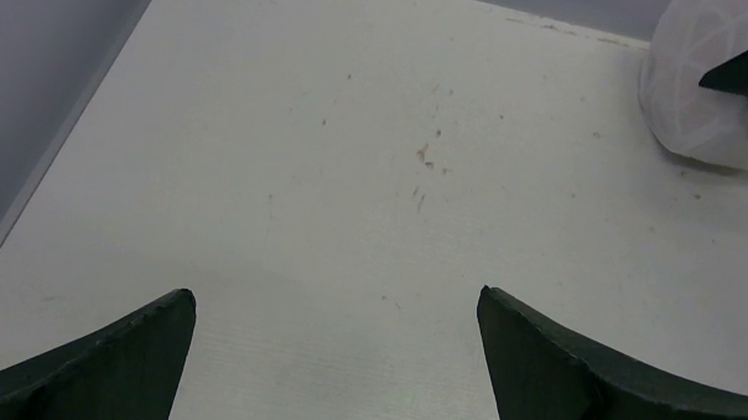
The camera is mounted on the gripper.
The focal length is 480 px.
**Question:** After a 50 centimetres push forward along its pointing axis, is the end effector still shy of the bag seen at (706, 26)? Yes or no?
**Answer:** No.

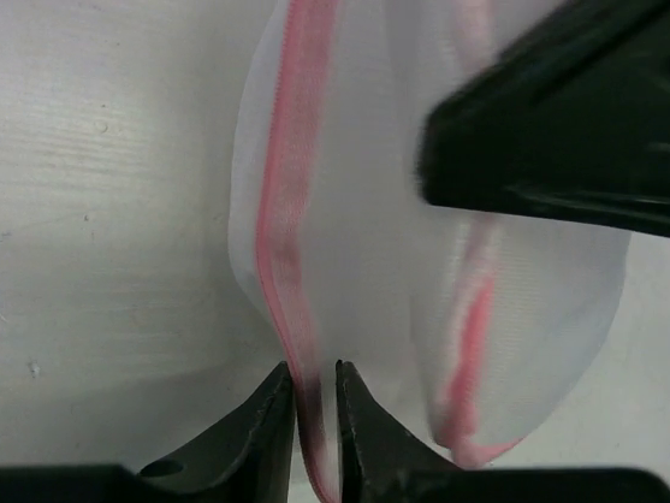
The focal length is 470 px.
**Question:** After a 14 centimetres push forward along its pointing axis, is the end effector still shy of the bag seen at (482, 312)? Yes or no?
**Answer:** No.

